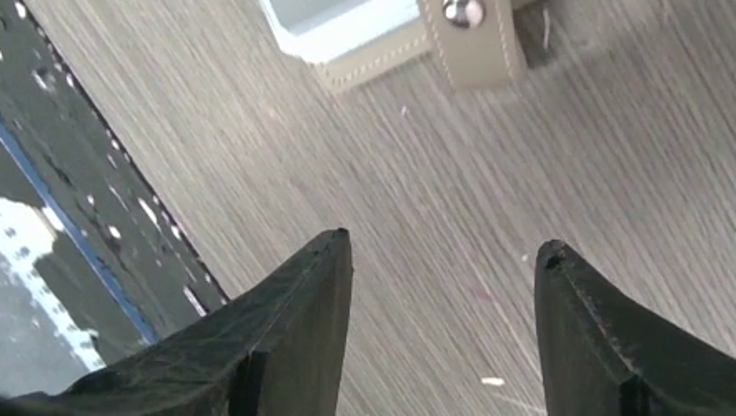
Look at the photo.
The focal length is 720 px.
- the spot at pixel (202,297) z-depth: 31 cm
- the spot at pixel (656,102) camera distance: 17 cm
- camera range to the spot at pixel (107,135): 29 cm
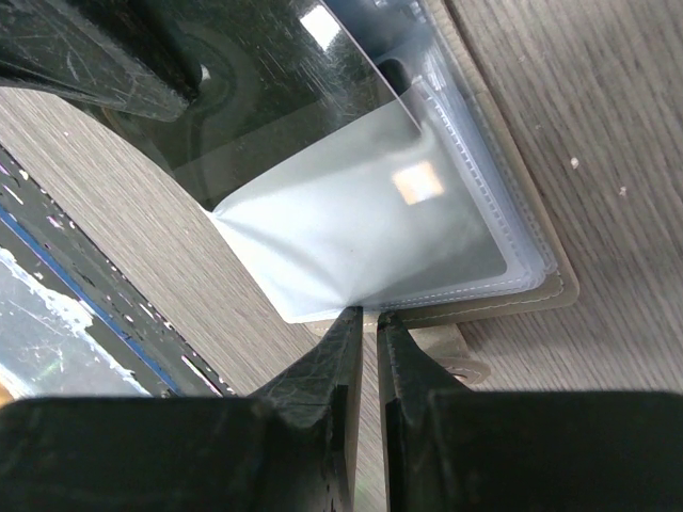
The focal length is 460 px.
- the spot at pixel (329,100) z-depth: 10 cm
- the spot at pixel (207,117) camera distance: 12 cm
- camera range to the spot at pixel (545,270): 11 cm
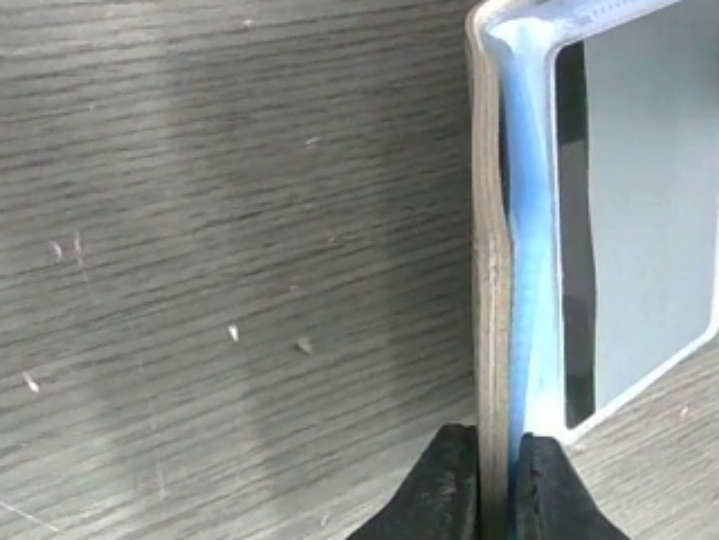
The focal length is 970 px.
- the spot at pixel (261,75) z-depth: 17 cm
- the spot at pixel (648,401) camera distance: 25 cm
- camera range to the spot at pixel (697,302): 22 cm
